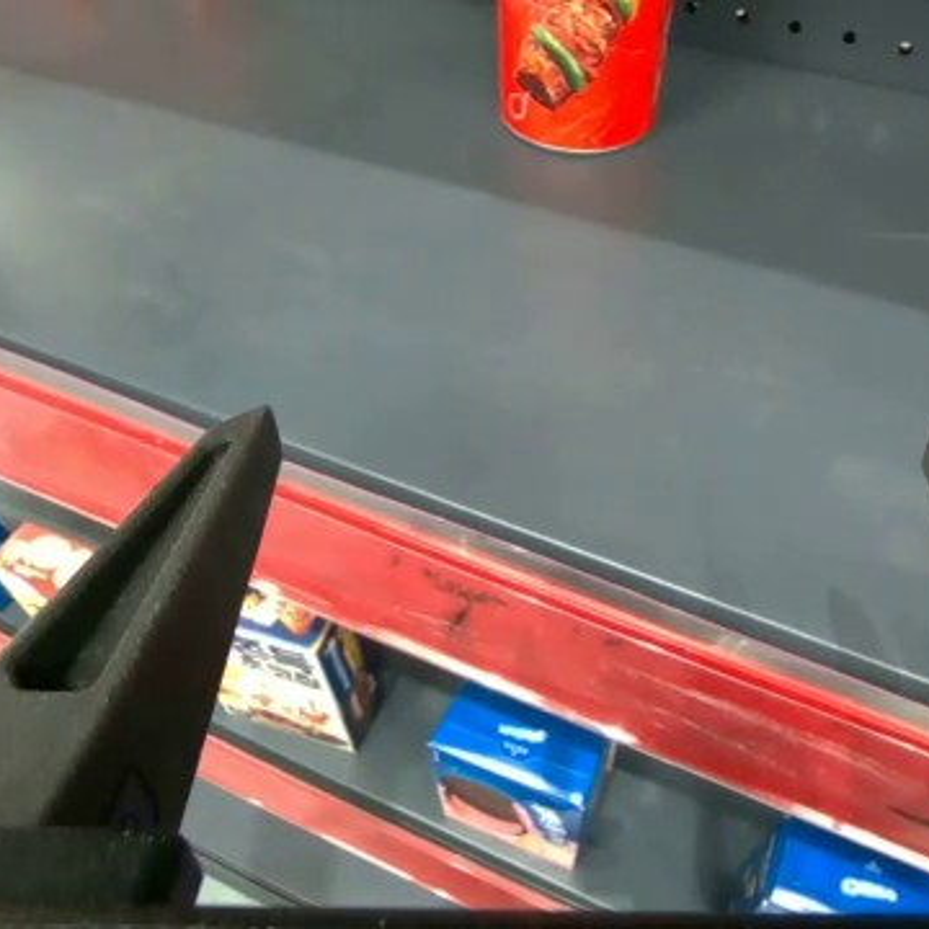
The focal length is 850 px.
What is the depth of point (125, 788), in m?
0.076
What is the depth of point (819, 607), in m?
0.242
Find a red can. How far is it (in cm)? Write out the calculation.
Position in the image: (584, 47)
Edge pixels: (501, 76), (659, 76)
Span in pixels = 659 − 501 = 158 px
True span ≈ 6.6 cm
Distance from the camera = focal length × true span ÷ span in pixels = 850 × 6.6 ÷ 158 = 35.5 cm
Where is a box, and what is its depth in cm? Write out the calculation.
Position in the image: (519, 765)
Edge pixels: (435, 738), (594, 806)
Span in pixels = √((594 − 435)² + (806 − 738)²) = 173 px
True span ≈ 9.6 cm
Distance from the camera = focal length × true span ÷ span in pixels = 850 × 9.6 ÷ 173 = 47.2 cm
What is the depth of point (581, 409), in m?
0.280
